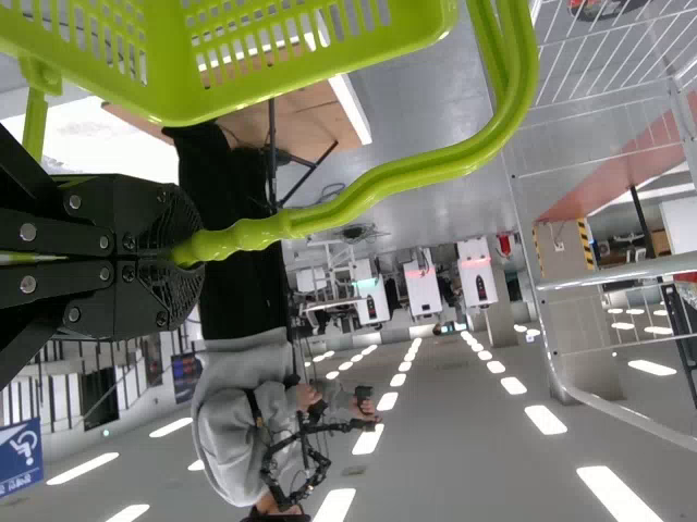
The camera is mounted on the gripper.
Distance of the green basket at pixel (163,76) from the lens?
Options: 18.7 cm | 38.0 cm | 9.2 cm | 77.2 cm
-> 38.0 cm
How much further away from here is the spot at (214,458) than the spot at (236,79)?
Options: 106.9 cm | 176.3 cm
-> 106.9 cm
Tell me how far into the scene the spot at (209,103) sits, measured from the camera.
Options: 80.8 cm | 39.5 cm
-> 39.5 cm
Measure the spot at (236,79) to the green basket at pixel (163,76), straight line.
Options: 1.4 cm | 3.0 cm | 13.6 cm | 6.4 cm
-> 6.4 cm
